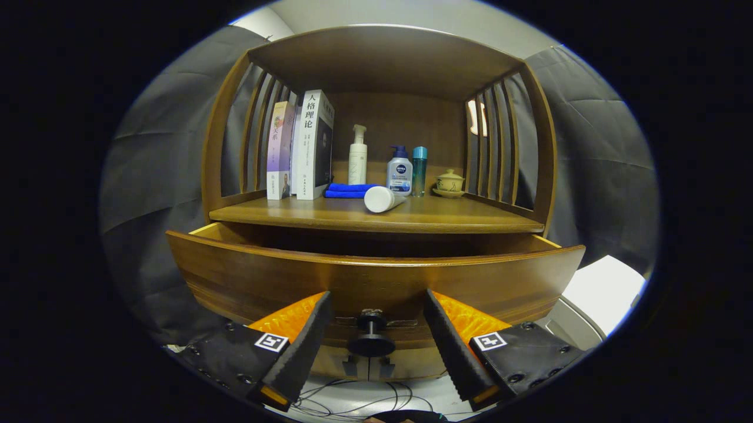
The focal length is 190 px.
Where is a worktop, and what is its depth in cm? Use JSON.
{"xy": [365, 217], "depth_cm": 23.6}
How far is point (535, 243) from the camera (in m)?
0.214
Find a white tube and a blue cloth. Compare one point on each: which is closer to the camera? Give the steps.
White tube: at (383, 198), depth ≈ 24.9 cm
Blue cloth: at (348, 188), depth ≈ 38.6 cm
Comparison: 24.9 < 38.6
Closer to the camera: white tube
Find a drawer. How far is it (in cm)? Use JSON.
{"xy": [376, 276], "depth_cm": 13.4}
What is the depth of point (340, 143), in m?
0.510
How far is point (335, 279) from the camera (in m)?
0.134
